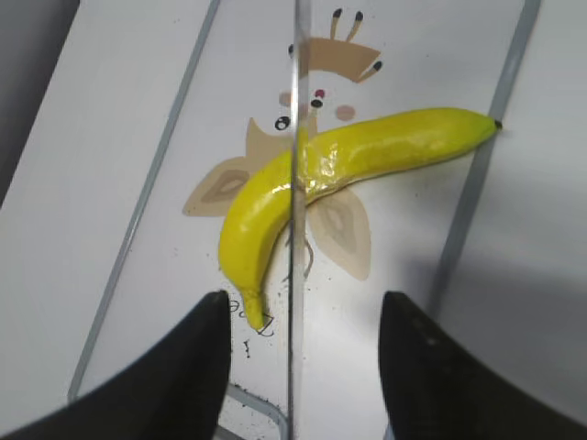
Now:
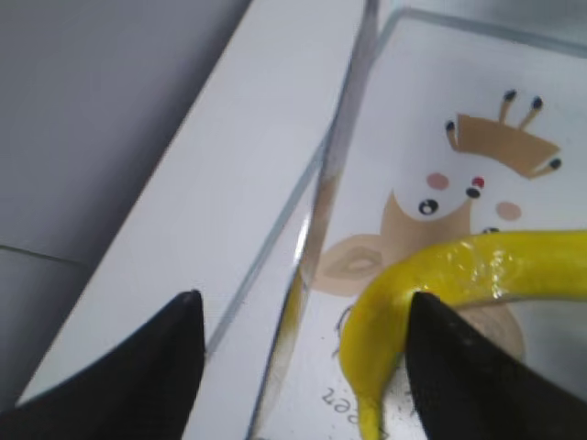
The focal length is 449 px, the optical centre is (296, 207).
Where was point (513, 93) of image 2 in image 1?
[340, 10]
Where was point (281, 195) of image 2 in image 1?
[152, 138]
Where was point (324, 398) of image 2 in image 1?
hidden
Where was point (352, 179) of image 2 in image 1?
[214, 110]
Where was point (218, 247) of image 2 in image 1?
[100, 199]
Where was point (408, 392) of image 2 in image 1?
[285, 279]
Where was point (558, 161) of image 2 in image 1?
[379, 63]
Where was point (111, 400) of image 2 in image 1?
on the gripper
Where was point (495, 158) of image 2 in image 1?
[330, 70]
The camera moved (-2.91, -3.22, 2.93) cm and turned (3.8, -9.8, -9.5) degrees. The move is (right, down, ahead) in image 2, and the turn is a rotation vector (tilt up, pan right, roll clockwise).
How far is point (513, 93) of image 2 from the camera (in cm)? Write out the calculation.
Same point in image 1: (340, 10)
Lens distortion: small
Corrected for the turn = (340, 10) rotated by (-3.8, 9.8, 9.5) degrees = (447, 54)
Shift in x = 447 - 513 = -66 px
Pixels from centre = 447 - 296 = 151 px
Depth = (focal length × move right - pixels from centre × move ahead) / shift = (449 × (-2.91) - 151 × 2.93) / (-66) = (-1306.59 - 442.43) / (-66) = -1749.02 / (-66) = 26.5 cm
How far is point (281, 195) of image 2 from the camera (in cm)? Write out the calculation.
Same point in image 1: (152, 138)
Lens distortion: small
Corrected for the turn = (152, 138) rotated by (-3.8, 9.8, 9.5) degrees = (244, 155)
Shift in y = 155 - 195 = -40 px
Pixels from centre = 155 - 207 = -52 px
Depth = (focal length × move down - pixels from centre × move ahead) / shift = (449 × (-3.22) - (-52) × 2.93) / (-40) = (-1445.78 - (-152.36)) / (-40) = -1293.42 / (-40) = 32.3 cm
